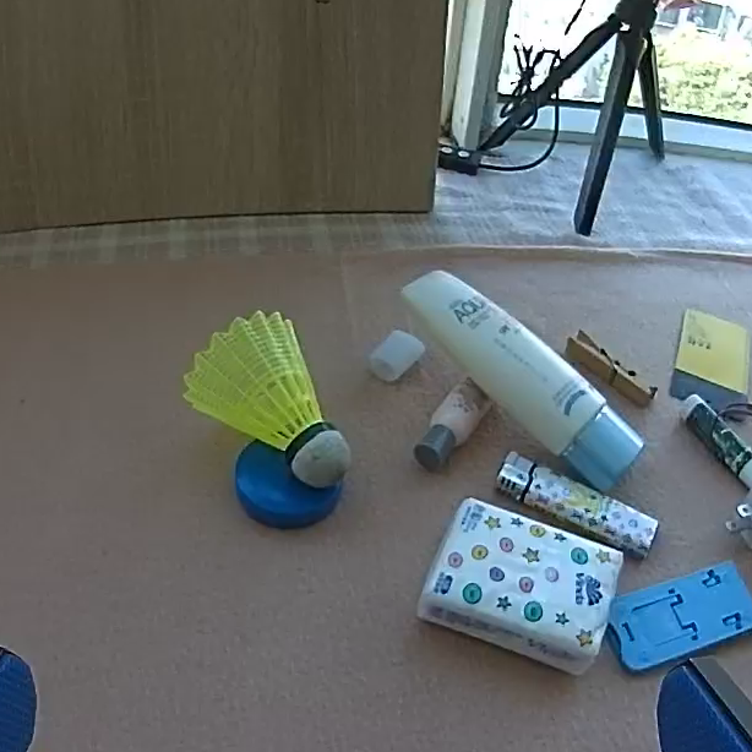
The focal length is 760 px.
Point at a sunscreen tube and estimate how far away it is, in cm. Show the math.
Position in the image: (490, 345)
Edge pixels: (417, 279), (627, 469)
Apparent size = √((627 − 417)² + (469 − 279)²) = 283 px
True size ≈ 14.3 cm
Depth = focal length × true size / apparent size = 760 × 14.3 / 283 = 38.4 cm
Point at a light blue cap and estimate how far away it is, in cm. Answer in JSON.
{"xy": [605, 445], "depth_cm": 34.7}
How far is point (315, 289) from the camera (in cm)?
45.9
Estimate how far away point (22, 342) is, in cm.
41.5
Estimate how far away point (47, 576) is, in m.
0.31
